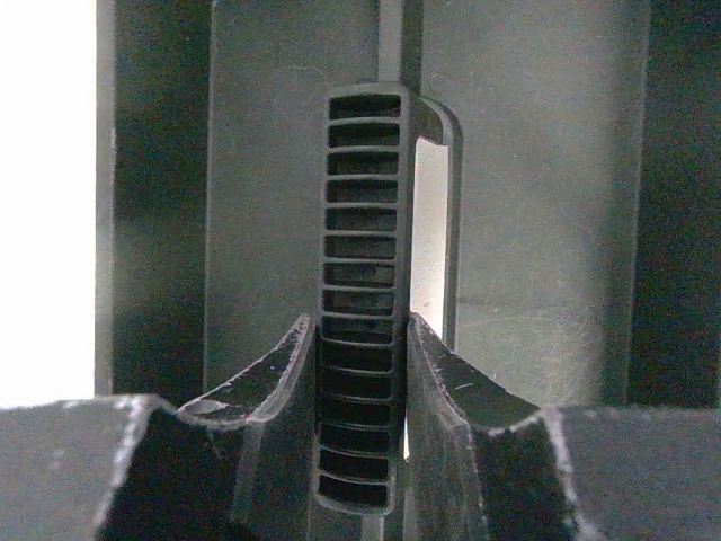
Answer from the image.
Query: Of the point at x=159, y=411 and the point at x=560, y=241, which has the smaller depth?
Result: point at x=159, y=411
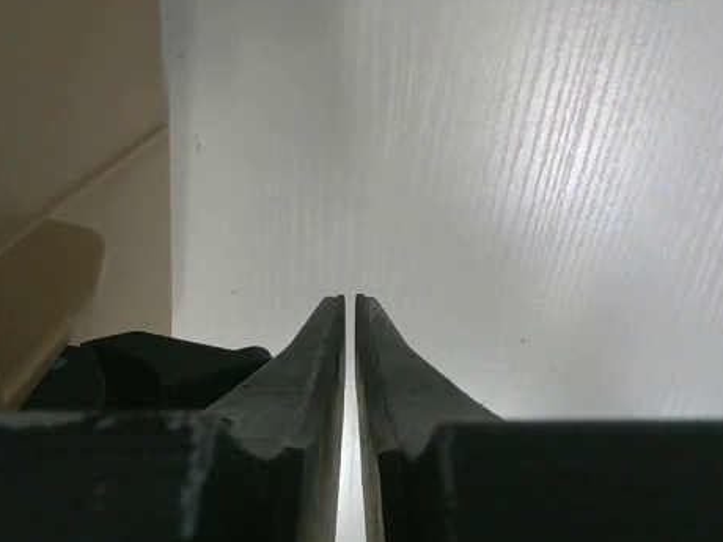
Query: Of the point at x=561, y=132 and the point at x=604, y=514, which has the smaller depth?
Result: point at x=604, y=514
